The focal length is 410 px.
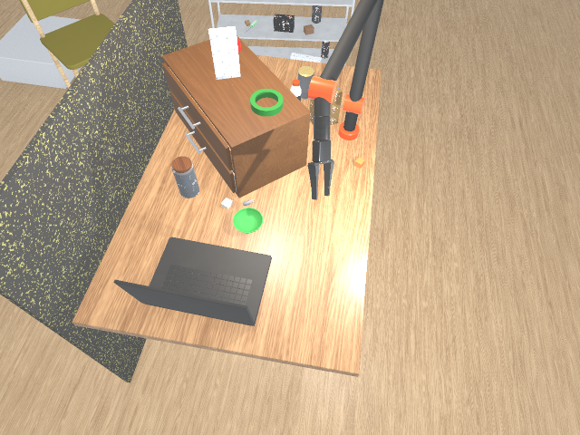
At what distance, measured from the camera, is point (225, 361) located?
1951 mm

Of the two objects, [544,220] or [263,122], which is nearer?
[263,122]

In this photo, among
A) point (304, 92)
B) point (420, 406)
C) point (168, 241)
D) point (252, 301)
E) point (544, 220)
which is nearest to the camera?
point (252, 301)

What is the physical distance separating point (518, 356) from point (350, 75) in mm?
1564

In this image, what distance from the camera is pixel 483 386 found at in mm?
1907

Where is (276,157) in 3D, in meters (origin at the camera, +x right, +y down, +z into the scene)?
(-0.045, -0.206, 1.403)

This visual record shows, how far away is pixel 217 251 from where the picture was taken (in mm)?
1320

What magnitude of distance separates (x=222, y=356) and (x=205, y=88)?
124.5 centimetres

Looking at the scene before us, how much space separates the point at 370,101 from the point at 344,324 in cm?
99.6

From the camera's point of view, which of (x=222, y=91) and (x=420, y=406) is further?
(x=420, y=406)

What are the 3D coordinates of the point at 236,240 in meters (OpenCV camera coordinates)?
(-0.176, 0.077, 1.358)

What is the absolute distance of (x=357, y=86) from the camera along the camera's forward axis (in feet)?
4.747

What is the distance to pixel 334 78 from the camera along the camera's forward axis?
1139mm

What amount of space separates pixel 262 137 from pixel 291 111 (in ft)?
0.451

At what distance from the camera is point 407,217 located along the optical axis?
242.9cm

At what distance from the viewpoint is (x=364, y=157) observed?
1.572m

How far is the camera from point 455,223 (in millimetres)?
2410

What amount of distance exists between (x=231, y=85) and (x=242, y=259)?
59.3cm

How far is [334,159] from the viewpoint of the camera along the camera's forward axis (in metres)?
1.565

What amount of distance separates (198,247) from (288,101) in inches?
22.16

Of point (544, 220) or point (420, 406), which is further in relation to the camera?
point (544, 220)

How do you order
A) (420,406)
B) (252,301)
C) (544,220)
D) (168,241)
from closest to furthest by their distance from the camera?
1. (252,301)
2. (168,241)
3. (420,406)
4. (544,220)

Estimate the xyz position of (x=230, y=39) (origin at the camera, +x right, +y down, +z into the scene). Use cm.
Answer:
(-18.8, -56.5, 130.1)
